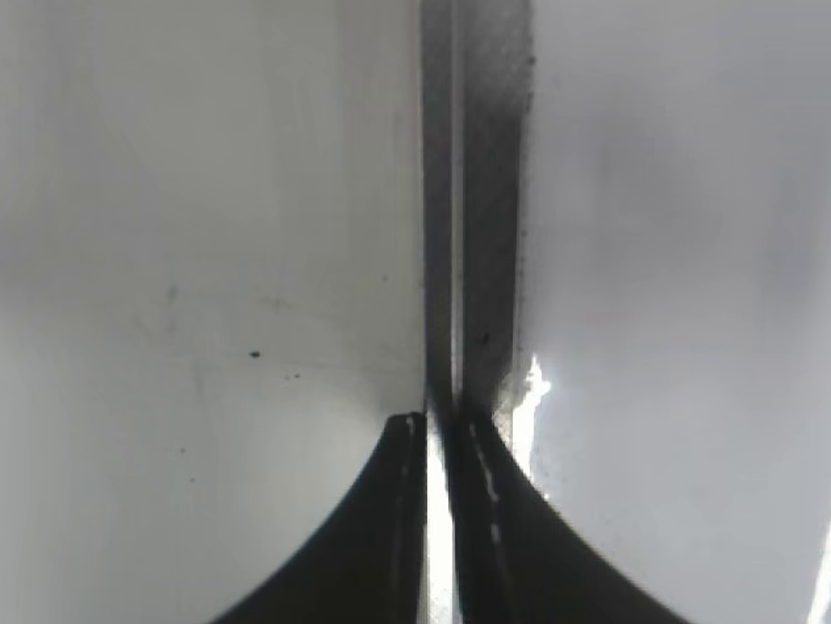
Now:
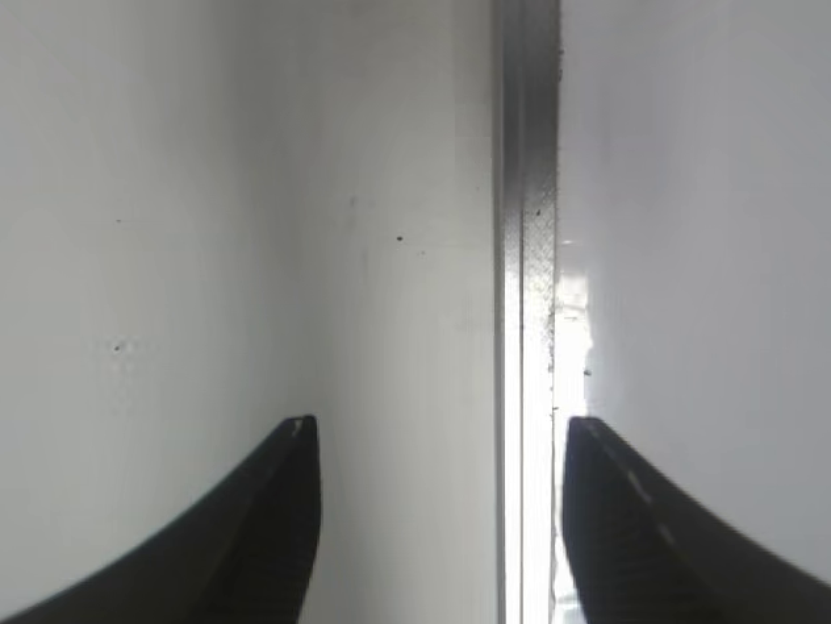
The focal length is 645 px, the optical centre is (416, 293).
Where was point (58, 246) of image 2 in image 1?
out of view
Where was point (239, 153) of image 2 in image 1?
out of view
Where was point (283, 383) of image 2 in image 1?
[81, 565]
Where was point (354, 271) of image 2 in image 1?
[181, 400]
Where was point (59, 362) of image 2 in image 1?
out of view
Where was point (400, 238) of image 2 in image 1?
[255, 354]
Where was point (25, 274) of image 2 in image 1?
out of view
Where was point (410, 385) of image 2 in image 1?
hidden
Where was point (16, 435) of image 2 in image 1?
out of view
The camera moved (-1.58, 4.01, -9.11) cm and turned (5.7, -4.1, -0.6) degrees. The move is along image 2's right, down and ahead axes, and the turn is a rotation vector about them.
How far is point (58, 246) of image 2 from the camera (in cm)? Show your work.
Same point in image 1: out of view, so can't triangulate
Depth by eye ≈ 22.4 cm
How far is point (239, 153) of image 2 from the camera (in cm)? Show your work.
Same point in image 1: out of view, so can't triangulate
Depth by eye ≈ 21.0 cm
